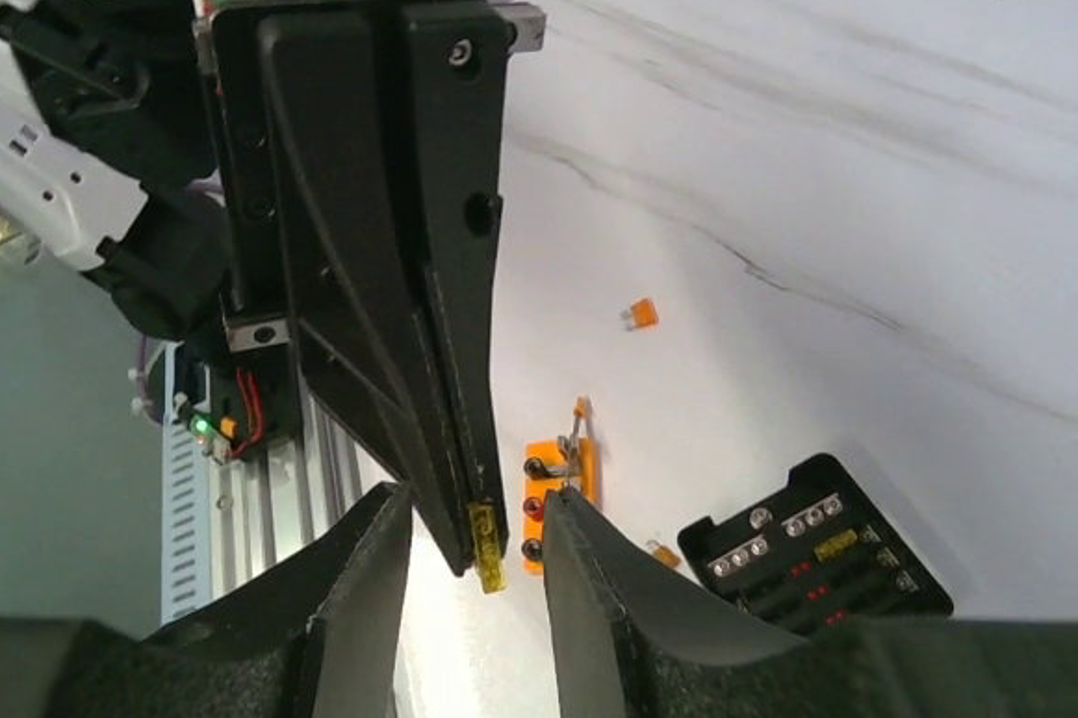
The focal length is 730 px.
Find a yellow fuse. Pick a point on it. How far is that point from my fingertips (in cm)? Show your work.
Where the fingertips would meet: pixel (461, 499), depth ≈ 14.9 cm
Yellow fuse: pixel (481, 516), depth ≈ 16.8 cm
Forward = object depth − fingertip depth = 16.8 − 14.9 = 1.9 cm
Right of the fingertips ≈ 0.4 cm
Down from the fingertips ≈ 0.6 cm
Total distance = √(forward² + right² + down²) = √(1.9² + 0.4² + 0.6²) = 2.0 cm
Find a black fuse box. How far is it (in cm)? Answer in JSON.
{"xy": [808, 559], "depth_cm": 33.3}
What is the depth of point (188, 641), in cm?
6.9
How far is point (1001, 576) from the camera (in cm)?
32.4
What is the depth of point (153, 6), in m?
0.251
